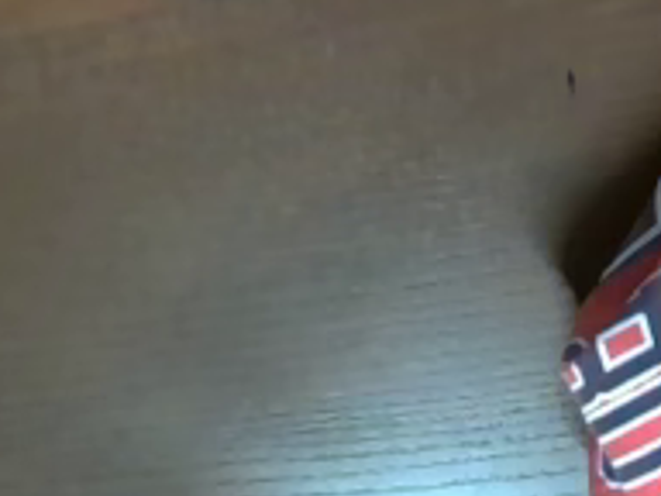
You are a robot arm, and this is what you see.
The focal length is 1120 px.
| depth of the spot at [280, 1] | 0.288 metres. |
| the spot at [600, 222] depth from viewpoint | 0.291 metres. |
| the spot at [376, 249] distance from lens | 0.295 metres. |
